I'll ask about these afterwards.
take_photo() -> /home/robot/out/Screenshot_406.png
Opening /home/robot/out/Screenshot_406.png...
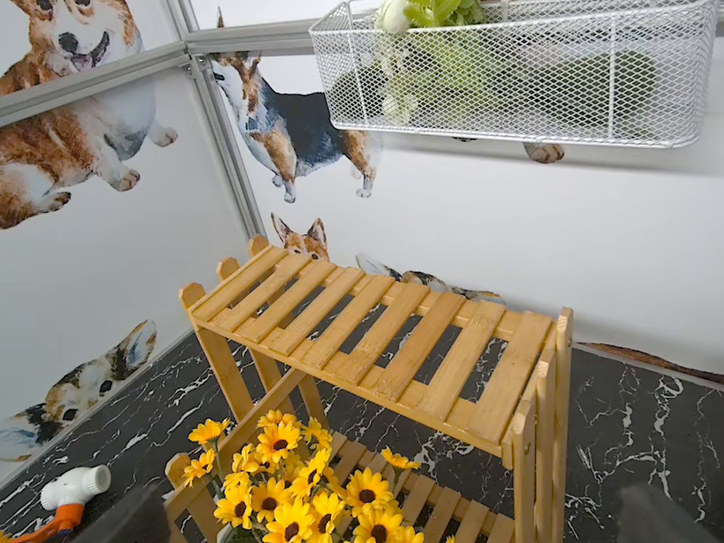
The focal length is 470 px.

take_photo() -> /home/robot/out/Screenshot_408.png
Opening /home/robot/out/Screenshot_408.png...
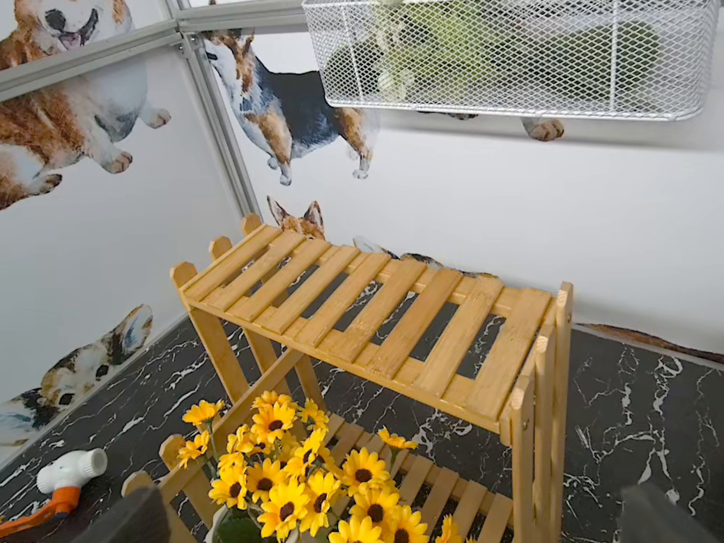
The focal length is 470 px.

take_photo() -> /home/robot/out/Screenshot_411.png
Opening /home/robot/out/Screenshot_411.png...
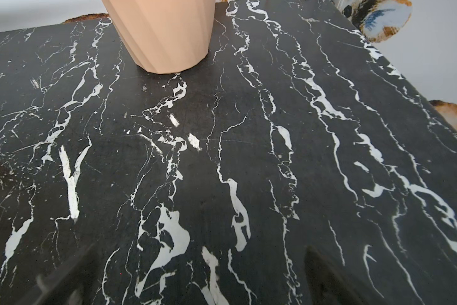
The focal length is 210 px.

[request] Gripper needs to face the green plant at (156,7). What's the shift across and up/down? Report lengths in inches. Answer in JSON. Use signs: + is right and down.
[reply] {"right_in": -1.7, "down_in": -3.8}
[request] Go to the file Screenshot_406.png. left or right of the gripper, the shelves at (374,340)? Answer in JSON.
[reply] {"estimate": "left"}
